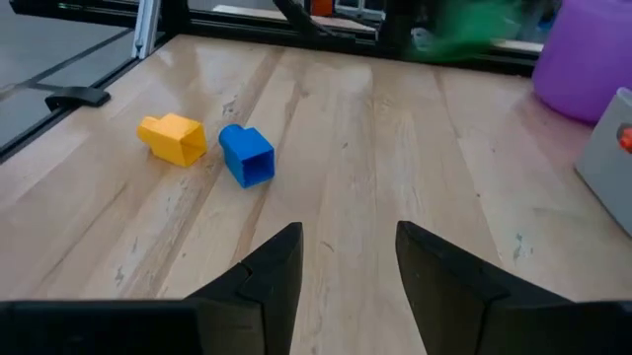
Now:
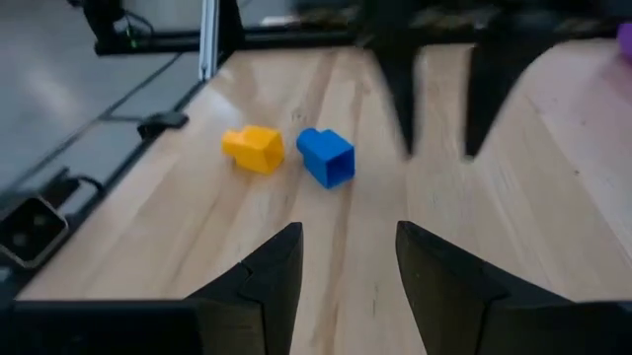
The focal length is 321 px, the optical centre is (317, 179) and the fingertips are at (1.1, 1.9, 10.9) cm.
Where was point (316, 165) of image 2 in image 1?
[235, 162]
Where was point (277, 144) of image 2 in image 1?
[199, 136]
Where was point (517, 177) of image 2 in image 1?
[427, 194]
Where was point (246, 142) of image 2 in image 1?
[163, 131]
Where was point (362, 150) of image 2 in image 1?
[287, 152]
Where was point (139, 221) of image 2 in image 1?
[23, 204]
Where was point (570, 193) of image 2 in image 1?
[469, 214]
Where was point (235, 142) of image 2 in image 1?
[152, 129]
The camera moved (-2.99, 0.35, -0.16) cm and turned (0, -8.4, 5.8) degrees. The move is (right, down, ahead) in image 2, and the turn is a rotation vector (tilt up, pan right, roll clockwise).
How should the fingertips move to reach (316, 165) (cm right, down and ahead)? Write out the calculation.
In image 1: (235, 162)
Lens distortion: small
With the camera's turn undone = (235, 162) rotated by (0, 8.4, -5.8) degrees = (282, 168)
Disparity in x = 282 − 316 = -34 px
Pixels from centre = 282 − 317 = -35 px
Depth = (focal length × move right − pixels from centre × move ahead) / disparity = (321 × (-2.99) − (-35) × (-0.16)) / (-34) = (-959.79 − 5.6) / (-34) = -965.39 / (-34) = 28.4 cm
Right of the camera = (x − centre x) × depth / focal length = (316 − 317) × 28.4 / 321 = -0.1 cm
Down from the camera = (y − centre y) × depth / focal length = (165 − 179) × 28.4 / 321 = -1.2 cm
Offset = (right, down, depth) − fingertips = (-0.1, -1.2, 28.4) − (1.1, 1.9, 10.9) = (-1.2, -3.1, 17.5) cm
Between the fingers? no
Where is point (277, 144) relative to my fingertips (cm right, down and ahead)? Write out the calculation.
In image 1: (199, 136)
Lens distortion: small
With the camera's turn undone = (199, 136) rotated by (0, 8.4, -5.8) degrees = (246, 147)
Disparity in x = 246 − 277 = -31 px
Pixels from centre = 246 − 317 = -71 px
Depth = (focal length × move right − pixels from centre × move ahead) / disparity = (321 × (-2.99) − (-71) × (-0.16)) / (-31) = (-959.79 − 11.36) / (-31) = -971.15 / (-31) = 31.3 cm
Right of the camera = (x − centre x) × depth / focal length = (277 − 317) × 31.3 / 321 = -3.9 cm
Down from the camera = (y − centre y) × depth / focal length = (144 − 179) × 31.3 / 321 = -3.4 cm
Offset = (right, down, depth) − fingertips = (-3.9, -3.4, 31.3) − (1.1, 1.9, 10.9) = (-5.0, -5.3, 20.4) cm
Between the fingers? no
